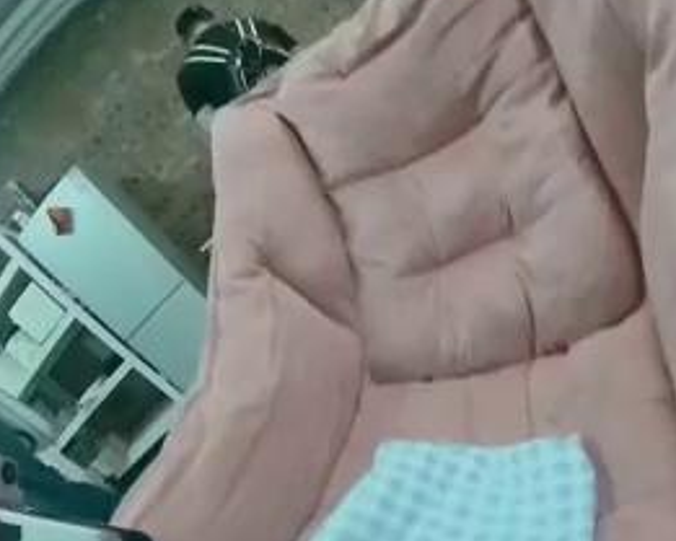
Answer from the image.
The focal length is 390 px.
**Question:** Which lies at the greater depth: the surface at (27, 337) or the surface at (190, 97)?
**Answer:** the surface at (27, 337)

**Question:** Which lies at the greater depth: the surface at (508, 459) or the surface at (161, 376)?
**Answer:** the surface at (161, 376)

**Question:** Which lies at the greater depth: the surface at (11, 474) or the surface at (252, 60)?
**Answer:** the surface at (252, 60)

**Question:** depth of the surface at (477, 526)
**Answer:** 0.24 meters

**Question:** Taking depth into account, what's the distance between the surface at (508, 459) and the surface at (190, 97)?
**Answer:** 1.86 meters

